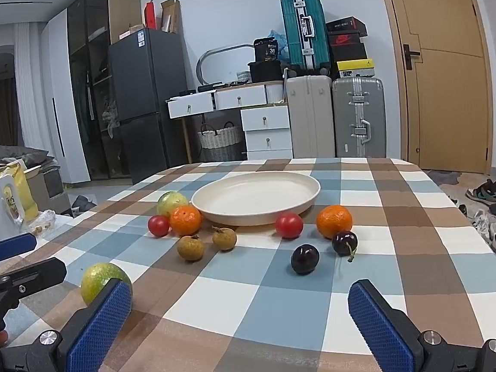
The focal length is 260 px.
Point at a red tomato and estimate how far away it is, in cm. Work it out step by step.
Pixel: (288, 224)
Endpoints: (275, 225), (303, 225)
Span in pixels = 303 − 275 = 28 px
Physical span ≈ 3.2 cm
Depth = focal length × physical span / span in pixels = 260 × 3.2 / 28 = 29.7 cm
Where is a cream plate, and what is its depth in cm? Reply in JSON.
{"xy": [247, 199], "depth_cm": 43.1}
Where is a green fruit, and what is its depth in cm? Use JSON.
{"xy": [94, 279], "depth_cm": 19.1}
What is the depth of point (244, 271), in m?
0.258
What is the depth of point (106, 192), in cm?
253.1
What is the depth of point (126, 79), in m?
2.046
